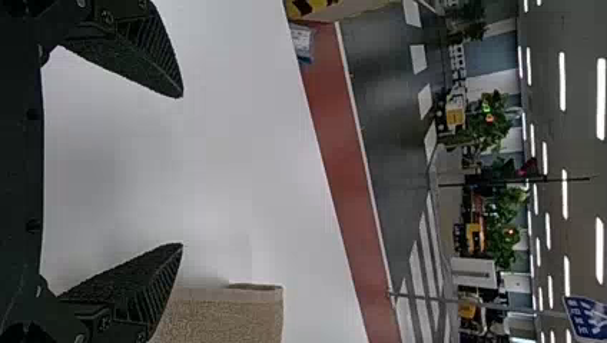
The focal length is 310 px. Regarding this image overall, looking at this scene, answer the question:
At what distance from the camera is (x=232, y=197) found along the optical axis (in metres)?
0.32

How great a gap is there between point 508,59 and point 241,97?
47.682ft

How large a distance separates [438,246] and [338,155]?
459.4cm

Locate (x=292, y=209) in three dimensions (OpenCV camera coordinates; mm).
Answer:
(-15, 53, 418)

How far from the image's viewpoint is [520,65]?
11.05 meters

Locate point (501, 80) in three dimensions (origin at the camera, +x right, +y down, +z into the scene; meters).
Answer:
(7.741, -3.505, 12.011)

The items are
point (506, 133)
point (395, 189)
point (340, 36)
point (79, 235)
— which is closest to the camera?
point (79, 235)

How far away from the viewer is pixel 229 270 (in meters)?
0.31

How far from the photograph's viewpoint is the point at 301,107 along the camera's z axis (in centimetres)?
45.8

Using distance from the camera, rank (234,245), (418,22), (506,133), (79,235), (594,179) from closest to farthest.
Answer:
(79,235), (234,245), (594,179), (418,22), (506,133)

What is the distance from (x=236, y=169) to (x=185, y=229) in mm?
86

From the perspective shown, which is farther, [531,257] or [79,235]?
[531,257]

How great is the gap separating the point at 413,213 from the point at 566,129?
15.246 feet

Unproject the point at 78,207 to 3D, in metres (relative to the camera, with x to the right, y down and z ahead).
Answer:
(-0.146, 0.025, 0.199)

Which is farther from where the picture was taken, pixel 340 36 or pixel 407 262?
pixel 407 262

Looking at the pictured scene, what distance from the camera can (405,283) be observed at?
391.0 cm

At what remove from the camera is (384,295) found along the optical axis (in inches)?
127.15

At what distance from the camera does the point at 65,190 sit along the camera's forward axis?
0.636 feet

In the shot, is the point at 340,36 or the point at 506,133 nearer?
the point at 340,36

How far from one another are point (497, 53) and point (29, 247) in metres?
14.71

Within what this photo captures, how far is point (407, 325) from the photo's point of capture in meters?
3.75

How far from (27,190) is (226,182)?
0.21 m

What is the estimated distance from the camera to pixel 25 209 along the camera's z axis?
0.10 metres
